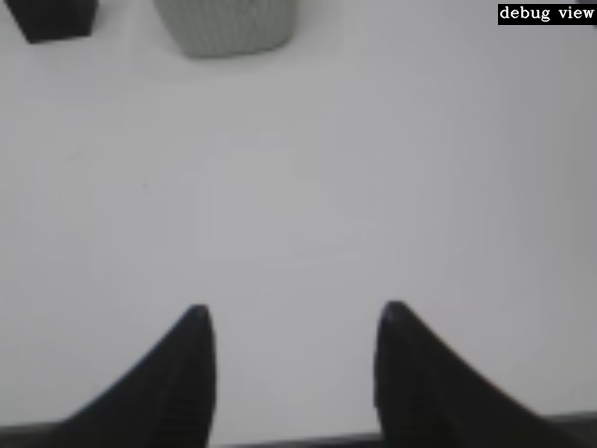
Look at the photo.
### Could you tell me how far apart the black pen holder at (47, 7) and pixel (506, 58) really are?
It comes to 483mm.

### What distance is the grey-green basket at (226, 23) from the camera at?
Estimated at 502mm.

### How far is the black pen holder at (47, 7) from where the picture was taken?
Approximately 559mm.

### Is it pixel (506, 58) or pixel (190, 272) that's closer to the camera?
It looks like pixel (190, 272) is nearer.

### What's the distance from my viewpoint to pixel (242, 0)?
Around 481mm.

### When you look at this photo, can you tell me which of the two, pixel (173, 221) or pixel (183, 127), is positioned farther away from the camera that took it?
That's pixel (183, 127).

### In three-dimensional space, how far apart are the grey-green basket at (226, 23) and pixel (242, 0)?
About 31mm.

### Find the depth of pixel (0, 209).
About 447mm from the camera.

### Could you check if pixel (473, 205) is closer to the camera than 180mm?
nope

